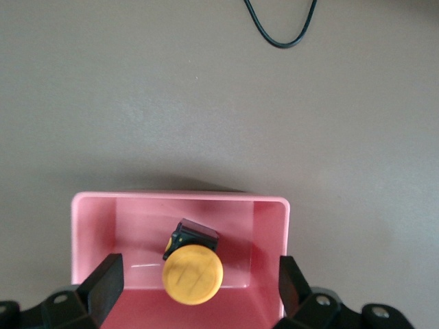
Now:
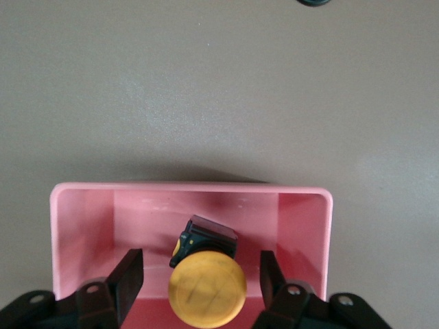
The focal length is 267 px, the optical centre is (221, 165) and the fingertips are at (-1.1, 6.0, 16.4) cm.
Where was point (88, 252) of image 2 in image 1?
[96, 248]
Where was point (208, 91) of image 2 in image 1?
[196, 116]
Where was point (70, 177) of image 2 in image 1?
[79, 186]
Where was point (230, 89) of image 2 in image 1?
[214, 114]
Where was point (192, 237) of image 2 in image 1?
[181, 236]
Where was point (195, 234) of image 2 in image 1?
[184, 234]
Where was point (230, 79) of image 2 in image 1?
[214, 106]
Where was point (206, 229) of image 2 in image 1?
[193, 230]
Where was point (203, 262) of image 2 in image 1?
[189, 253]
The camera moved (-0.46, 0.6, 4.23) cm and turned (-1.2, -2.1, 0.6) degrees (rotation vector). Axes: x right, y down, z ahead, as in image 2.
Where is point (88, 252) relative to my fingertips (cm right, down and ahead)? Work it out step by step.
In image 1: (96, 248)
Lens distortion: small
Without the rotation = (96, 248) rotated by (1.2, 2.1, -0.6) degrees = (109, 242)
Disparity in x = 109 - 88 = 21 px
Pixels from centre = 109 - 221 = -112 px
Depth = (focal length * move right - pixels from centre * move ahead) / disparity = (267 * (-0.46) - (-112) * 4.23) / 21 = (-122.82 - (-473.76)) / 21 = 350.94 / 21 = 16.7 cm
Right of the camera = (x - centre x) * depth / focal length = (88 - 221) * 16.7 / 267 = -8.3 cm
Down from the camera = (y - centre y) * depth / focal length = (252 - 165) * 16.7 / 267 = 5.4 cm
From the fingertips = (right, down, depth) - fingertips = (-8.3, 5.4, 16.7) - (-1.1, 6.0, 16.4) = (-7.2, -0.6, 0.3) cm
Between the fingers? no
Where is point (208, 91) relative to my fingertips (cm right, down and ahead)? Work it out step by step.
In image 1: (196, 116)
Lens distortion: small
Without the rotation = (196, 116) rotated by (1.2, 2.1, -0.6) degrees = (205, 111)
Disparity in y = 111 - 91 = 20 px
Pixels from centre = 111 - 165 = -54 px
Depth = (focal length * move down - pixels from centre * move ahead) / disparity = (267 * 0.6 - (-54) * 4.23) / 20 = (160.2 - (-228.42)) / 20 = 388.62 / 20 = 19.4 cm
Right of the camera = (x - centre x) * depth / focal length = (208 - 221) * 19.4 / 267 = -0.9 cm
Down from the camera = (y - centre y) * depth / focal length = (91 - 165) * 19.4 / 267 = -5.4 cm
From the fingertips = (right, down, depth) - fingertips = (-0.9, -5.4, 19.4) - (-1.1, 6.0, 16.4) = (0.2, -11.4, 3.0) cm
Between the fingers? no
